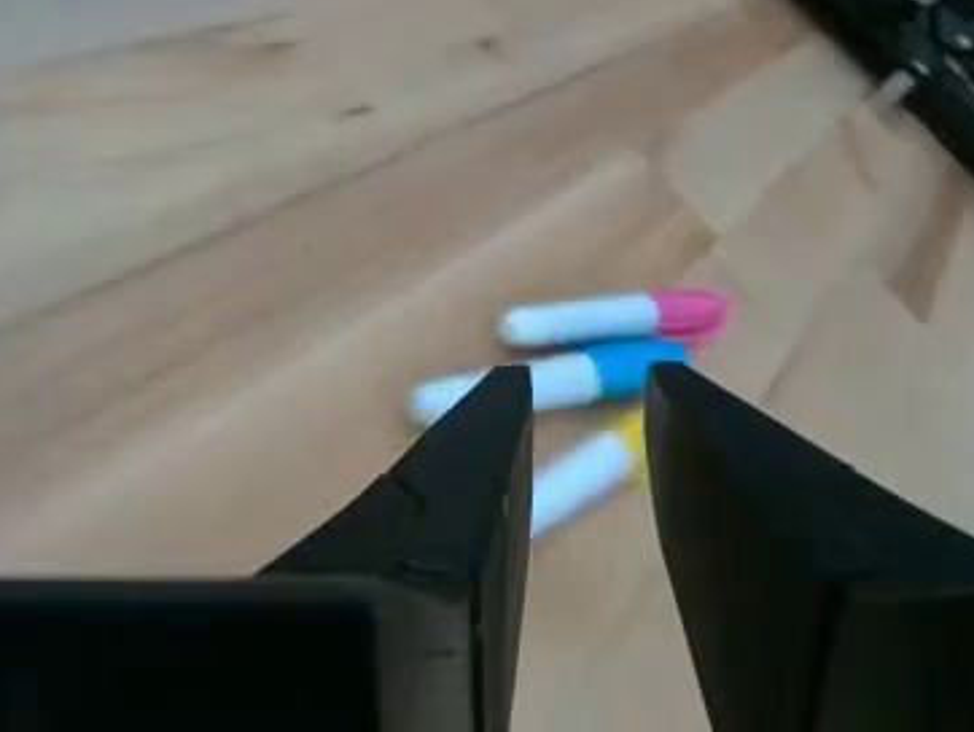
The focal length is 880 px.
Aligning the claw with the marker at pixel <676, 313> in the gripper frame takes 3.5 cm to the right and 4.5 cm down.
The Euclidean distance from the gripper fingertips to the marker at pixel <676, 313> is 14.5 cm.
